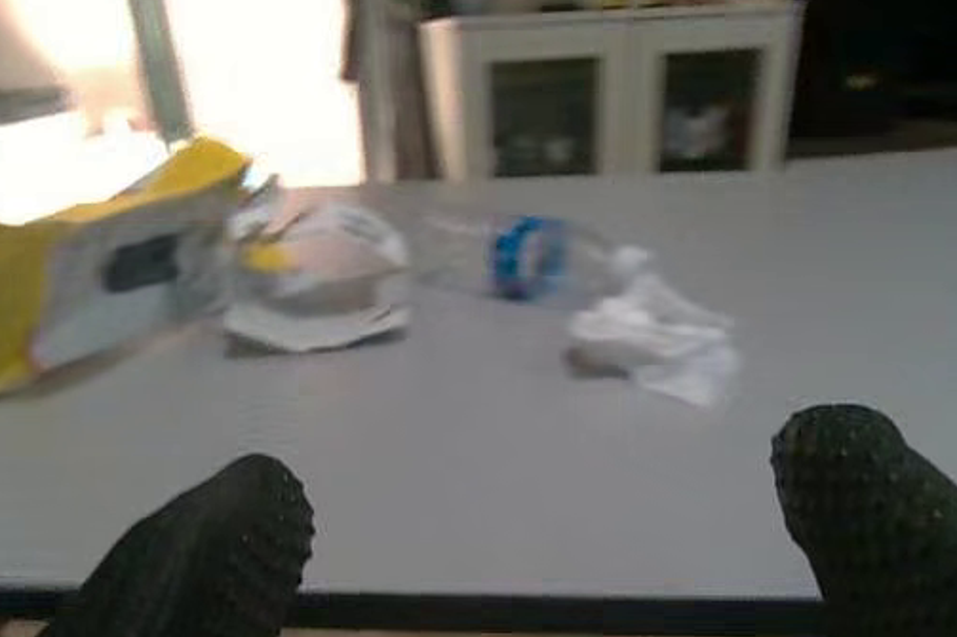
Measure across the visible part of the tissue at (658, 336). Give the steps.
Physical size ≈ 7.6 cm
Opposite edges: (597, 299), (732, 382)
Size in pixels = √((732 − 597)² + (382 − 299)²) = 158 px
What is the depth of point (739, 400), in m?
0.321
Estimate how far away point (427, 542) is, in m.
0.247
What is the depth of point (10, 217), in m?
0.316
